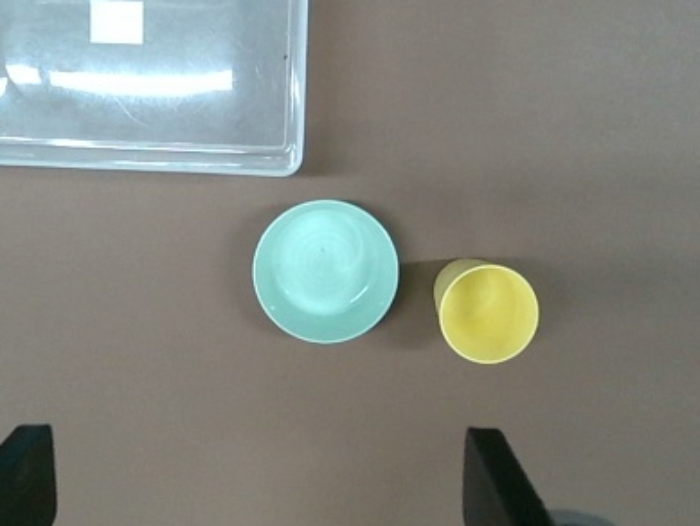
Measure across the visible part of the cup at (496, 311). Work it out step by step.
Physical span ~ 7.8 cm
Endpoints: (438, 311), (538, 311)
Span in the image = 538 - 438 = 100 px
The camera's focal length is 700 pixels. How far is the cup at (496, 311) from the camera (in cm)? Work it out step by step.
Depth = focal length * physical span / span in the image = 700 * 7.8 / 100 = 54.6 cm
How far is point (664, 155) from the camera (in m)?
0.600
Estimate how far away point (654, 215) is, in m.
0.605
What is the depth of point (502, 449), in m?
0.138
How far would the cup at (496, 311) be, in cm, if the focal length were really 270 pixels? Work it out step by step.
Depth = focal length * physical span / span in the image = 270 * 7.8 / 100 = 21.1 cm
